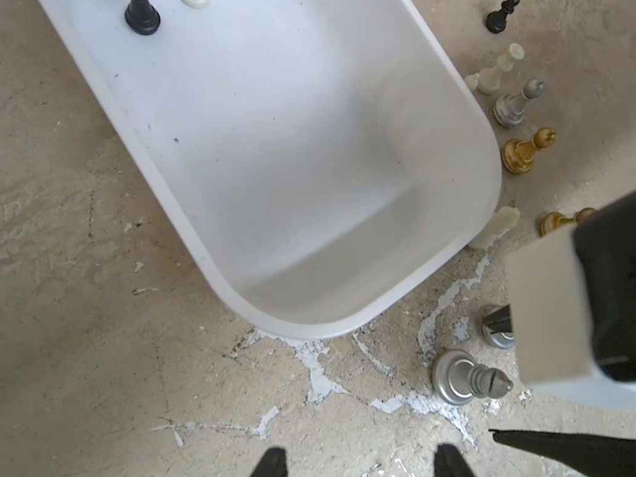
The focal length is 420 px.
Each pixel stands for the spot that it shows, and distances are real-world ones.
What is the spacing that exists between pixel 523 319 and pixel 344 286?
6.18 inches

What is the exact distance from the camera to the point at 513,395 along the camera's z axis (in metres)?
0.251

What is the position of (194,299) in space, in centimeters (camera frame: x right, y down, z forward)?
(-6.3, 2.9, 22.6)

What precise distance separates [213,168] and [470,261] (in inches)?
6.71

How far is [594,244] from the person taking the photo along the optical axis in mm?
74

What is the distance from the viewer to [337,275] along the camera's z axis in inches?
9.51

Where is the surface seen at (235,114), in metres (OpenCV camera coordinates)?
(-0.047, -0.069, 0.254)

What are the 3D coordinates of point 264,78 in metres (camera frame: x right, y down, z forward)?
(-0.032, -0.093, 0.264)

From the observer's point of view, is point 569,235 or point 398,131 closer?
point 569,235

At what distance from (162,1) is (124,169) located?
0.102 metres

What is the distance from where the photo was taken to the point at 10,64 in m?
0.237

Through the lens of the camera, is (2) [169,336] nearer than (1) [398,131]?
Yes

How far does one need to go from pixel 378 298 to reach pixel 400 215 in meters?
0.094

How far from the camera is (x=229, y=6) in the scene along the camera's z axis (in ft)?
0.891

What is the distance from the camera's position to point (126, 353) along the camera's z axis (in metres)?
0.213

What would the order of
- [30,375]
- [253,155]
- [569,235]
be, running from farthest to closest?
[253,155] → [30,375] → [569,235]

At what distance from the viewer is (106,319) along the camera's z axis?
215 millimetres

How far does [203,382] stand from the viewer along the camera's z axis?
21.7 cm

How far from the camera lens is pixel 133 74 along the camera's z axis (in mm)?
246

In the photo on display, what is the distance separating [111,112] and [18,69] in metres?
0.105

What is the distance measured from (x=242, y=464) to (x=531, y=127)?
0.295 m

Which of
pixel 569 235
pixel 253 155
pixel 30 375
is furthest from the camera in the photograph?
pixel 253 155

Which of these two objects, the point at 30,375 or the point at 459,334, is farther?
the point at 459,334
